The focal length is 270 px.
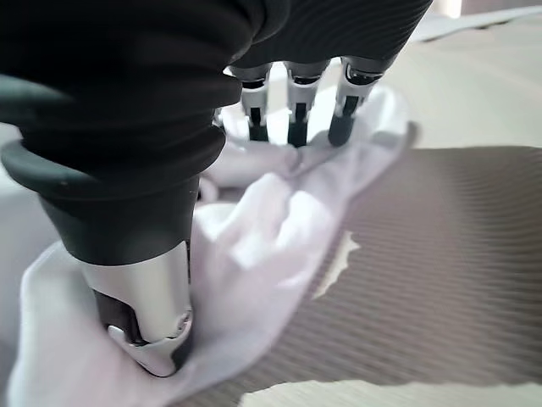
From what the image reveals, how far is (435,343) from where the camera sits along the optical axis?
111 mm

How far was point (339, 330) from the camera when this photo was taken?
119 mm

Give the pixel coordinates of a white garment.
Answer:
[271, 247]

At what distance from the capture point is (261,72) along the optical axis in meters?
0.149

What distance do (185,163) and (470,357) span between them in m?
0.129

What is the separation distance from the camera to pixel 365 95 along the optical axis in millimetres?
144

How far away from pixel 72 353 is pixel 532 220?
0.732 ft

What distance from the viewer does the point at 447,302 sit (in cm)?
12.2

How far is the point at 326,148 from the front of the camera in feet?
0.644

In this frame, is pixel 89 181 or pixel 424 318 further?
pixel 424 318

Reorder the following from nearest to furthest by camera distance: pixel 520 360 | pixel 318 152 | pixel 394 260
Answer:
pixel 520 360 < pixel 394 260 < pixel 318 152

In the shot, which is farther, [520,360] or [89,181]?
[520,360]

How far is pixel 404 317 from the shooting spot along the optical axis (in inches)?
4.74

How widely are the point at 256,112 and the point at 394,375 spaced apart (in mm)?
158

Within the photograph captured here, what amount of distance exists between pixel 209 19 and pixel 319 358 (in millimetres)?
118

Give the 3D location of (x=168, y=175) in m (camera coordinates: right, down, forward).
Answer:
(-0.020, -0.009, 0.061)

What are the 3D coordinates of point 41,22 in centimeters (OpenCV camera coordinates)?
(-3.3, -3.0, 4.1)

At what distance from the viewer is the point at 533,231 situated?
0.138 meters
